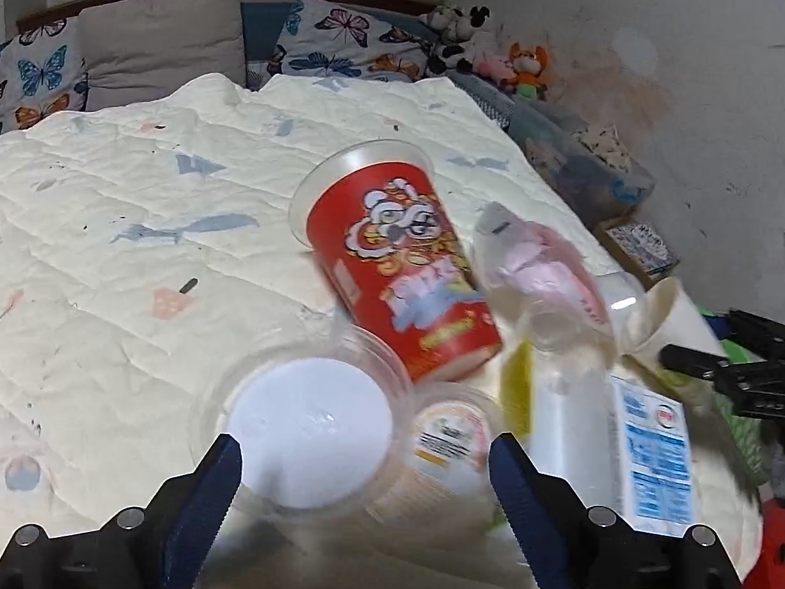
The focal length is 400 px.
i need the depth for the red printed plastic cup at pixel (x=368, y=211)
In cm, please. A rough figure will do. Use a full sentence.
From the viewpoint of this photo, the red printed plastic cup at pixel (x=368, y=211) is 18 centimeters away.
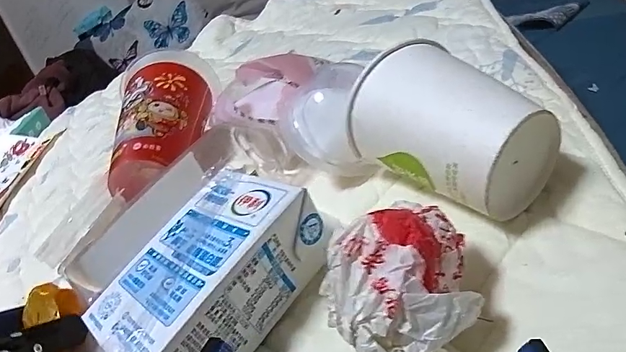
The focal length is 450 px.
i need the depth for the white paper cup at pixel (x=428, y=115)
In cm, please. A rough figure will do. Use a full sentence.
From the viewpoint of this photo, the white paper cup at pixel (x=428, y=115) is 18 centimeters away.
